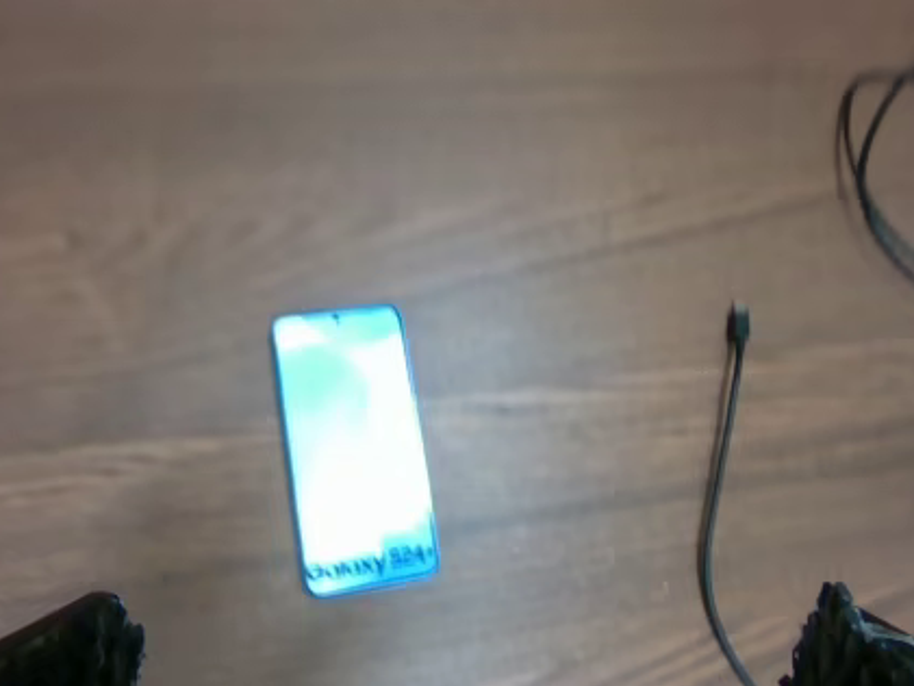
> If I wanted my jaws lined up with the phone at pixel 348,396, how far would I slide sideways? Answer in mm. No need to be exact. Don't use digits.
Seventy-four millimetres left
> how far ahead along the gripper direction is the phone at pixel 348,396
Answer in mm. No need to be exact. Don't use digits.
Two hundred eighty-nine millimetres
